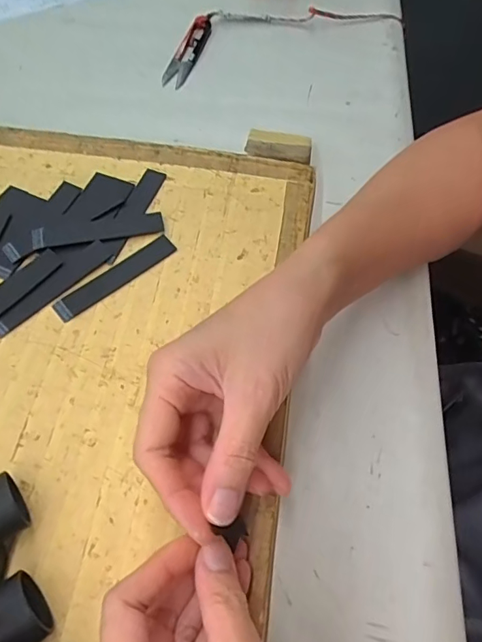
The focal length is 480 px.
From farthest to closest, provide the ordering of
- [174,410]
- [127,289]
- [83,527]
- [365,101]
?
1. [365,101]
2. [127,289]
3. [83,527]
4. [174,410]

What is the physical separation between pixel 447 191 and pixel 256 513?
22.7 centimetres

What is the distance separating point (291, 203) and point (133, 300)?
14.3 centimetres

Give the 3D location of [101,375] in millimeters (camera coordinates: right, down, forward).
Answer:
(-87, 34, 297)

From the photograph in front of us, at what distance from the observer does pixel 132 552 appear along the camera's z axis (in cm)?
25.1

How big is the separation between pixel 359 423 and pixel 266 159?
22.4 centimetres

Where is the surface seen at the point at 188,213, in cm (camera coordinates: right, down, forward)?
(-4.0, -8.1, 36.0)

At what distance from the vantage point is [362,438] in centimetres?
29.5

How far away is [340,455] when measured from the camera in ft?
0.95

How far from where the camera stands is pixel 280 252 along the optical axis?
347 millimetres

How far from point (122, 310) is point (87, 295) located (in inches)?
1.08

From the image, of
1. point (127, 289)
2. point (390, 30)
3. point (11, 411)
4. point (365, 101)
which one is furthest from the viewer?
point (390, 30)

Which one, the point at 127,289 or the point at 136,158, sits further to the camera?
the point at 136,158

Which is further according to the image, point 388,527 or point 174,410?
point 388,527

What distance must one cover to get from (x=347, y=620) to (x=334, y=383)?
5.16 inches

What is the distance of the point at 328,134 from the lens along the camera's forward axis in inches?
16.74

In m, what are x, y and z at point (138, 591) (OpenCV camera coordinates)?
(-0.042, 0.112, 0.199)

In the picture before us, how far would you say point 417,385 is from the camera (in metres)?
0.32

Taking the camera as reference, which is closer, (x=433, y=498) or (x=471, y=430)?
(x=433, y=498)

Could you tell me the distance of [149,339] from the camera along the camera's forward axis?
0.31m

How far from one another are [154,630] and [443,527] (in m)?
0.16

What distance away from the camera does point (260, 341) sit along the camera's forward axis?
225 mm

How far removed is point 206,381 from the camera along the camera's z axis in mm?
230
